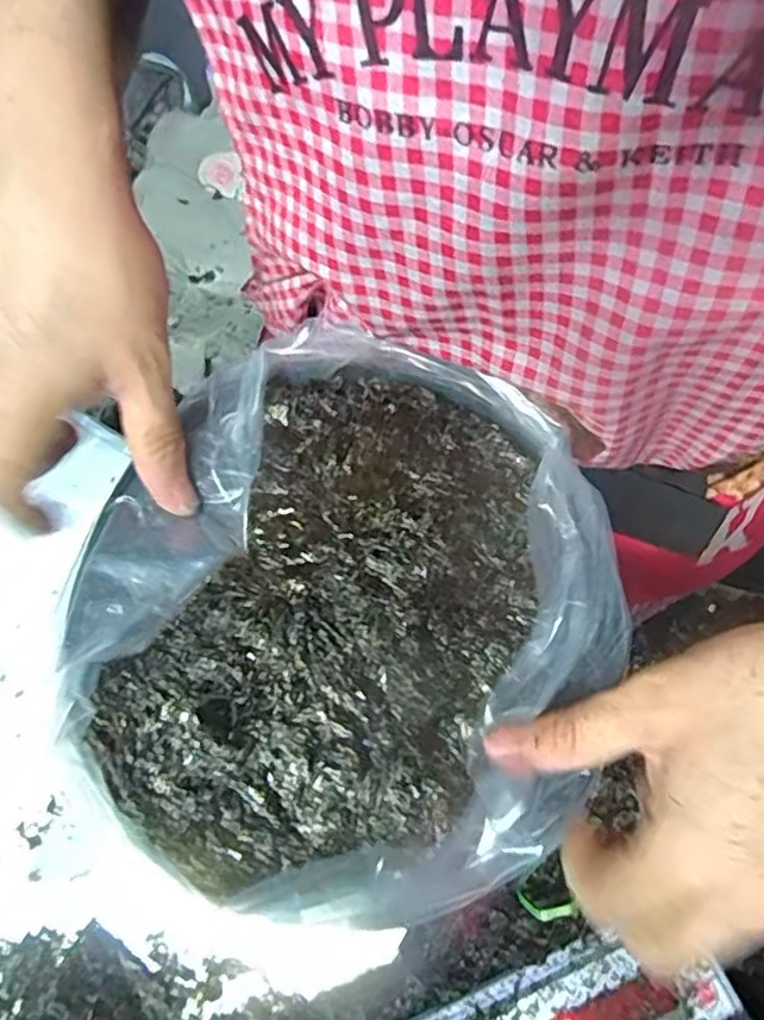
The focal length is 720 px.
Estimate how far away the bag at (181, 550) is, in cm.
27.3
